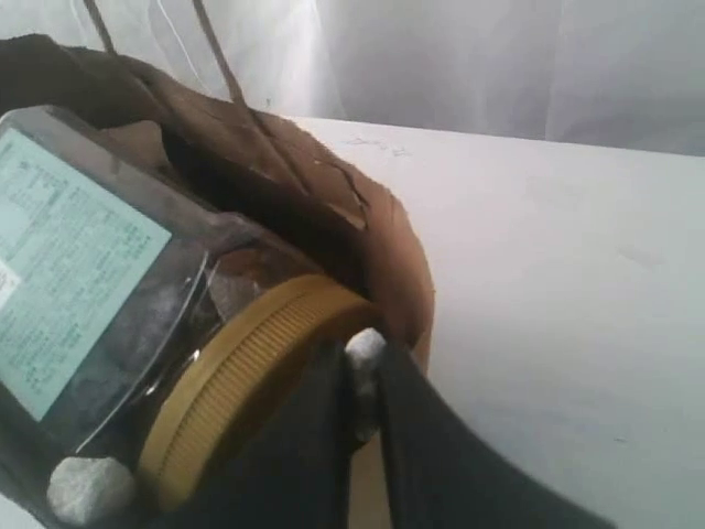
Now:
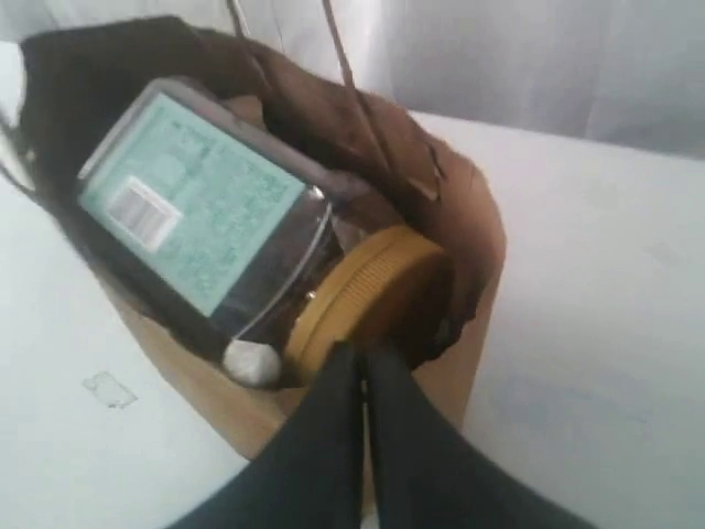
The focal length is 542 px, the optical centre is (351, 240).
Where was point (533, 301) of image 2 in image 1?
[499, 320]
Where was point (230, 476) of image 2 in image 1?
on the gripper
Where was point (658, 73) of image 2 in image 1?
[612, 65]
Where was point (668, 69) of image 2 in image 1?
[622, 60]
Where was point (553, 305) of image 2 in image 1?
[520, 323]
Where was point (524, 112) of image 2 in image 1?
[479, 116]
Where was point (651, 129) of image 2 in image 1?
[611, 124]
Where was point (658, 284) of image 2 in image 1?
[630, 291]
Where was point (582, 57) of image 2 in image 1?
[532, 54]
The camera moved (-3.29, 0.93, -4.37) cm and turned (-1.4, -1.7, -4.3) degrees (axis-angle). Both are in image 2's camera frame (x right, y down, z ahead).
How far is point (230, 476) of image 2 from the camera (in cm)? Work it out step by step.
Match in image 1: it moves with the camera, so can't triangulate
Depth ~ 6.8 cm
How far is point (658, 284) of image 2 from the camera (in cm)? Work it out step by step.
Match in image 1: (630, 291)
Lens distortion: small
Corrected for the turn = (630, 291) rotated by (1.4, 1.7, 4.3) degrees = (646, 300)
Parallax in y = 300 - 284 = 16 px
Pixels from centre = 300 - 240 = 60 px
Depth = (focal length * move down - pixels from centre * move ahead) / parallax = (542 * 0.93 - 60 * (-4.37)) / 16 = (504.06 - (-262.2)) / 16 = 766.26 / 16 = 47.9 cm
